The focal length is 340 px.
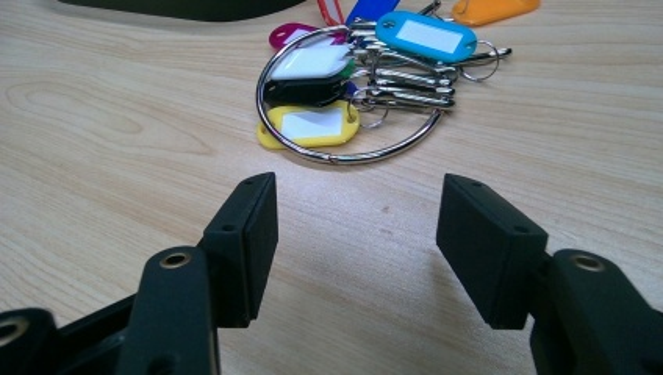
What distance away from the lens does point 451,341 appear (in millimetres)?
102

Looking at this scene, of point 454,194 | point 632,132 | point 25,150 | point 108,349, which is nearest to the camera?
point 108,349

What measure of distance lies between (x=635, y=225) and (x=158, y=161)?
19.1 cm

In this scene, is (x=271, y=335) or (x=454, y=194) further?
(x=271, y=335)

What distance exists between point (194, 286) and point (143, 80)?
18.6 cm

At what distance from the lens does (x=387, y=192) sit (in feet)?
0.44

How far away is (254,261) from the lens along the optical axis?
7.3cm

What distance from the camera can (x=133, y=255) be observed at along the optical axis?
135 mm

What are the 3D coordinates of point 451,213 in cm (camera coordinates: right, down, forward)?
(3.1, 0.7, 8.7)

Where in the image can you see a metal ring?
(352, 86)

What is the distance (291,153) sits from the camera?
0.495ft

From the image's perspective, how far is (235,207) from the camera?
8.0 centimetres

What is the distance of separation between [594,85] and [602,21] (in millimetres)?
48

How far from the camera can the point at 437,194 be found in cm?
12.9

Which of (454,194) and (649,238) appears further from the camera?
(649,238)

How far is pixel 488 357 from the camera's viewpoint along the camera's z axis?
3.86 inches

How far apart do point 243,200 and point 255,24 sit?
172 millimetres

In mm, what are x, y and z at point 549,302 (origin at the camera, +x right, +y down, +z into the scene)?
(40, 21, 61)
